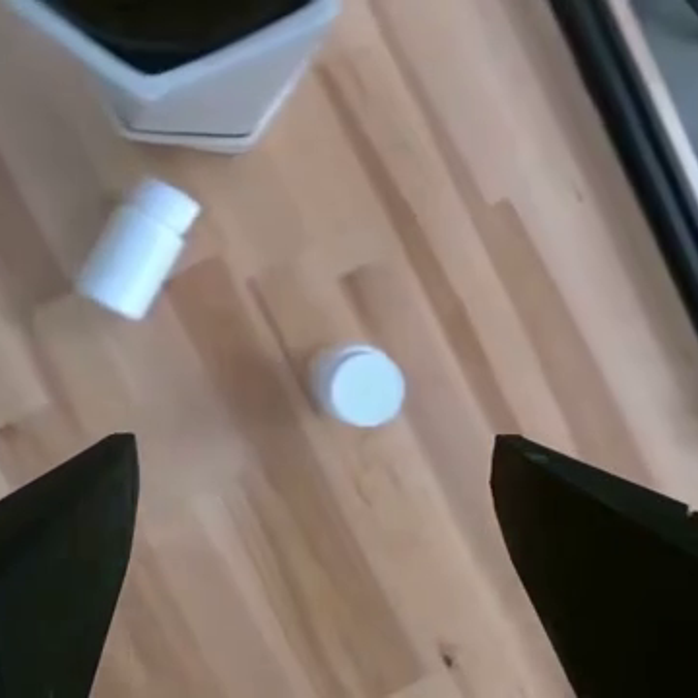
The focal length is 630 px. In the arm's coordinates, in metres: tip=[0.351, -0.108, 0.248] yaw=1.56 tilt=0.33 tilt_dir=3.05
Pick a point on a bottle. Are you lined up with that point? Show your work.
Bottle: pixel (140, 245)
Where the gripper would land: (271, 366)
Offset right in the picture ≈ -0.070 m
Offset up in the picture ≈ 0.064 m
Picture right, in the arm's axes = (cos(yaw), sin(yaw)) = (cos(1.56), sin(1.56)) = (0.011, 1.000)
Picture up, in the arm's axes = (-sin(yaw), cos(yaw)) = (-1.000, 0.011)
Move = offset right × picture right + offset up × picture up = -0.070 × (0.011, 1.000) + 0.064 × (-1.000, 0.011) = (-0.065, -0.069) m
Target = tip + move = (0.351, -0.108) + (-0.065, -0.069) = (0.286, -0.177) m
Length of the move = √((-0.065)² + (-0.069)²) = 0.095 m
Lined up (within 0.02 m)? 0.095 ≥ 0.02, so no
